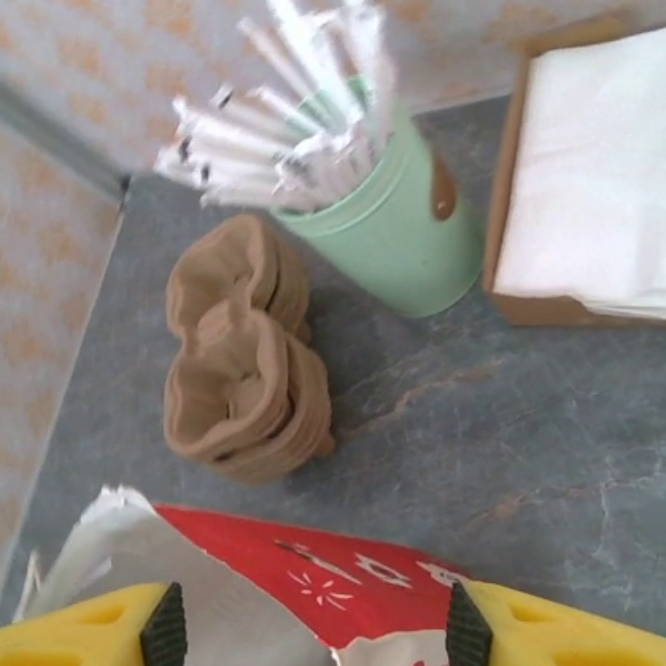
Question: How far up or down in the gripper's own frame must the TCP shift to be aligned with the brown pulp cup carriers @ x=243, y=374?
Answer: 138 millimeters down.

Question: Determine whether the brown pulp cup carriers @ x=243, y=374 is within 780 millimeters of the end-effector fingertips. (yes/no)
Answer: Yes.

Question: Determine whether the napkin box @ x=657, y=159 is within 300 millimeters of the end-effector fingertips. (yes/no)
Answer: No.

